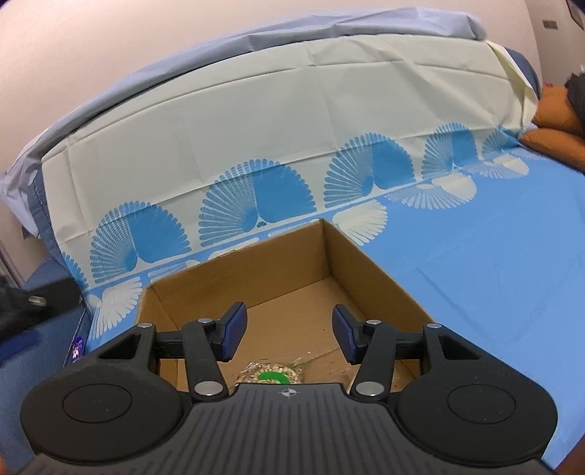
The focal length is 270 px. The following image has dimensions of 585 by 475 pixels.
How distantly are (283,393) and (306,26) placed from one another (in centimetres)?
76.8

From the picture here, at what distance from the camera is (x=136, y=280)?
0.574 meters

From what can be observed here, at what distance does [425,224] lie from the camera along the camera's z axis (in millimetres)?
519

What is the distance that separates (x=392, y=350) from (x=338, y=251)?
29.3 centimetres

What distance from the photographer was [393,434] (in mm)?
41

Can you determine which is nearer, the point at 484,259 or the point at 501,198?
the point at 484,259

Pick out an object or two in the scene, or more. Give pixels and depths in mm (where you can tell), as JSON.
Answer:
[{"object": "open cardboard box", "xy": [369, 261], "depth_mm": 277}, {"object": "orange cushion", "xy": [552, 139]}, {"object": "green ring", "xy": [272, 373]}]

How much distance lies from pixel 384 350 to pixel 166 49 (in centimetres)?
80.9

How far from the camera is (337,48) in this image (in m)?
0.545

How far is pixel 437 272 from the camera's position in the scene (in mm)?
402

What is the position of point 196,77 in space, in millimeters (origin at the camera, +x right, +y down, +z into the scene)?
(-212, -378, 504)

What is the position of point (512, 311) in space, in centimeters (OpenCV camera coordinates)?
(32.5, 9.7, 29.2)

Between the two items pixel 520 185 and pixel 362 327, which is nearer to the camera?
pixel 362 327

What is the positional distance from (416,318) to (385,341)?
158 mm

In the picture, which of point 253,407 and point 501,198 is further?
point 501,198

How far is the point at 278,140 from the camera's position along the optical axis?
22.77 inches

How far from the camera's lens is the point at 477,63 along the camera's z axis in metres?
0.623

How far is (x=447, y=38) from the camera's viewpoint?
1.935 ft
